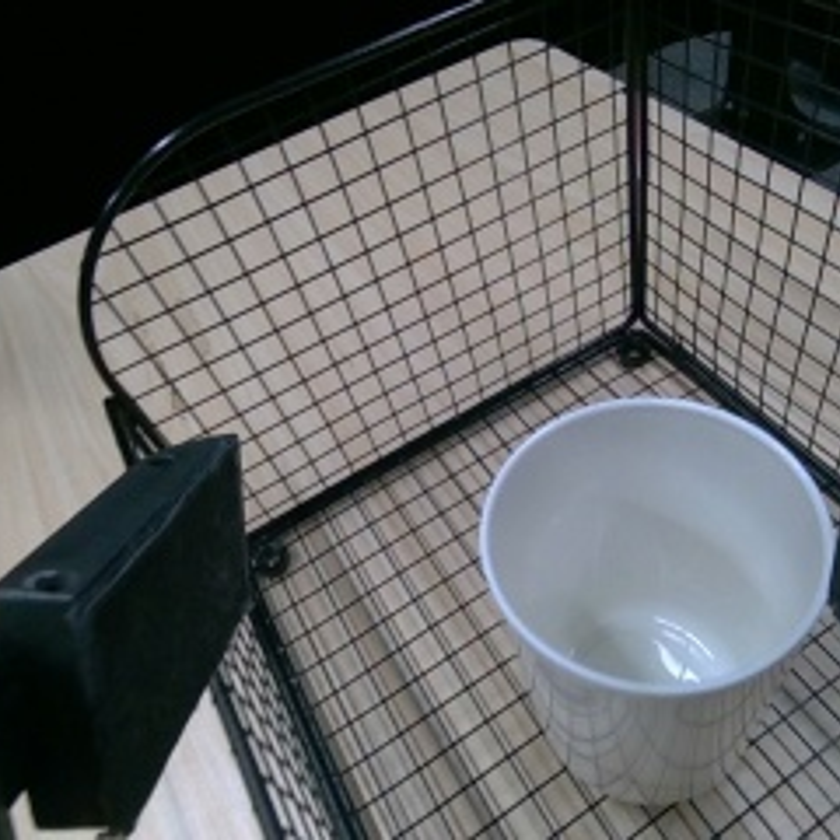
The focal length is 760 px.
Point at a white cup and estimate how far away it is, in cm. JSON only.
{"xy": [659, 533], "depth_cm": 21.4}
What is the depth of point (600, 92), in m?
0.473
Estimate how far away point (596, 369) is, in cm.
33.4
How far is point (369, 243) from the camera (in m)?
0.422
